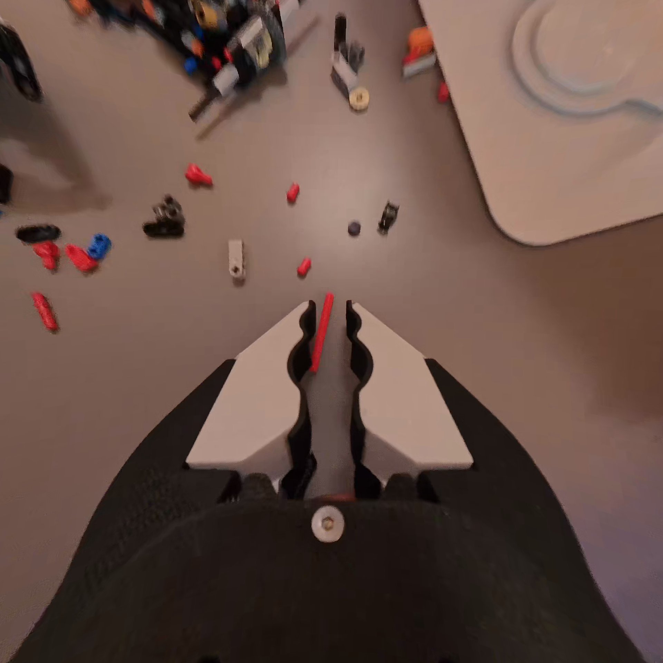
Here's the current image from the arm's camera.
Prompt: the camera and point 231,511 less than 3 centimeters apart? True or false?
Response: false

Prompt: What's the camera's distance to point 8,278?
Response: 17.1 centimeters

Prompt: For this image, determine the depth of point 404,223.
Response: 17.6 centimeters

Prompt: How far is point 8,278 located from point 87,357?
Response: 7.1 centimeters

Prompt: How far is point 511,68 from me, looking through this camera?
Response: 18.1 centimeters

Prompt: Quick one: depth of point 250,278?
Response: 17.2 centimeters

